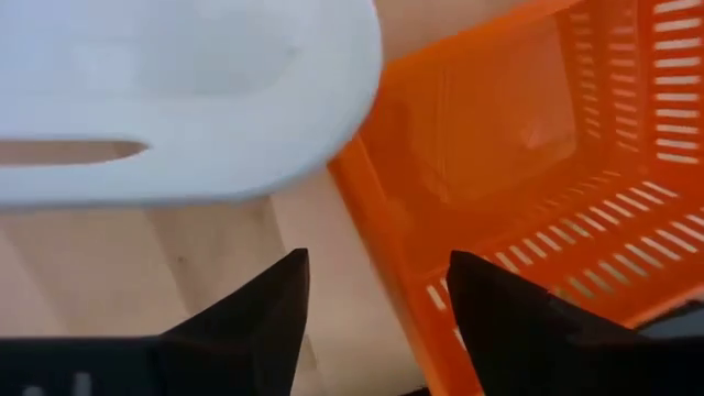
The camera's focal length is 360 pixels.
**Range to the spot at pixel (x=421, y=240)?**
15.4 centimetres

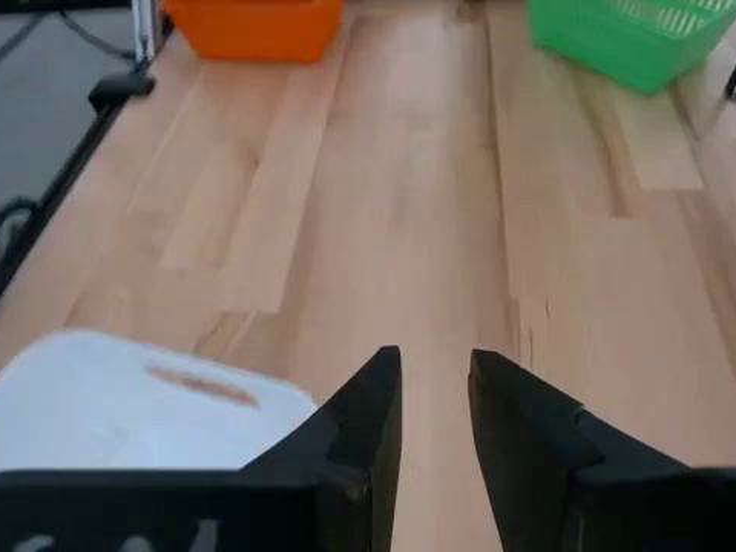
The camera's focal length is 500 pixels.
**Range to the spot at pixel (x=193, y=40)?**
48.2 centimetres

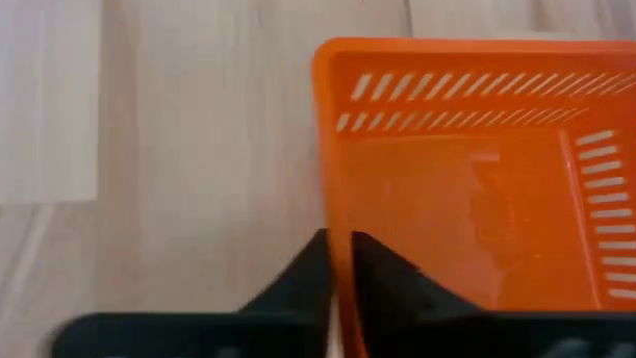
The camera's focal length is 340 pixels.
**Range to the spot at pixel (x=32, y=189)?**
12.2 centimetres

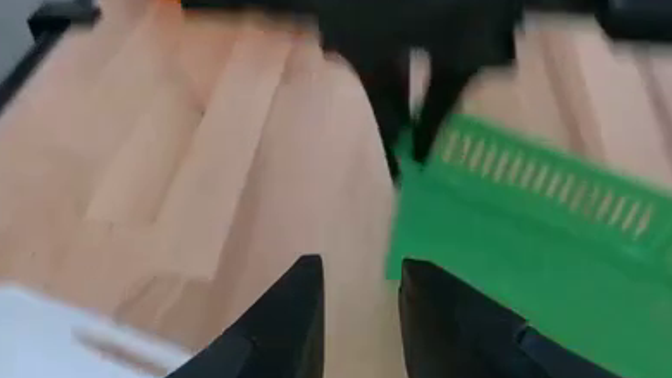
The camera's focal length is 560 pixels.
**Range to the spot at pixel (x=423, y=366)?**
9.3 centimetres

